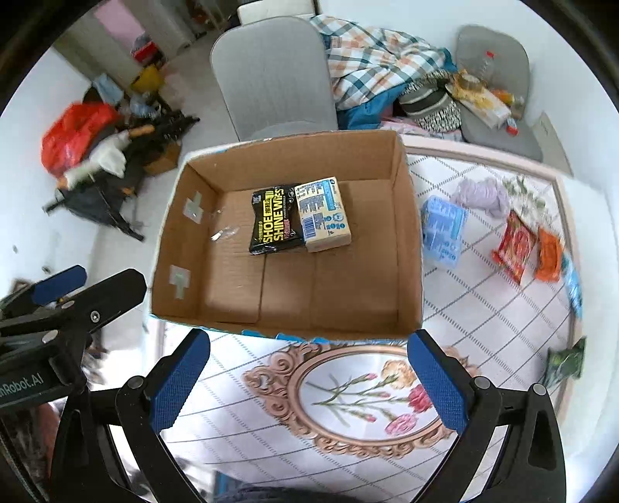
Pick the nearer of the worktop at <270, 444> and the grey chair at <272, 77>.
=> I'd say the worktop.
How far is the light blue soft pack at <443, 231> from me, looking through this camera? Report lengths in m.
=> The camera is 0.288 metres from the light blue soft pack at <443, 231>.
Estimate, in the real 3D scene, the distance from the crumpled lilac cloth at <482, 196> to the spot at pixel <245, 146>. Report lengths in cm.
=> 36.1 centimetres
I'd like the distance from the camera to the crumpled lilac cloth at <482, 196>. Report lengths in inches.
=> Maybe 11.1 inches.
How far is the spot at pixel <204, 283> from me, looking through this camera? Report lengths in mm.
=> Approximately 379 millimetres.
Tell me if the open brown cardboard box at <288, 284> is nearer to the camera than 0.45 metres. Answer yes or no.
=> yes
